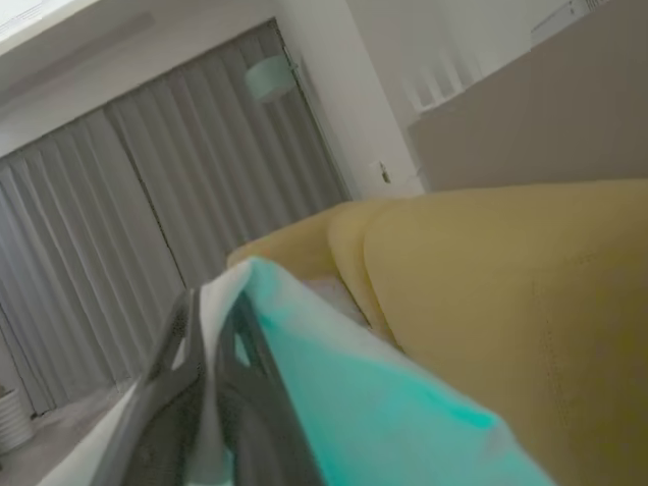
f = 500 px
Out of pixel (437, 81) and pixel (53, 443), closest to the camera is pixel (437, 81).
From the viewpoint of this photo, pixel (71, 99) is 12 ft away.
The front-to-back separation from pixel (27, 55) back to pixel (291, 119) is 2 ft.
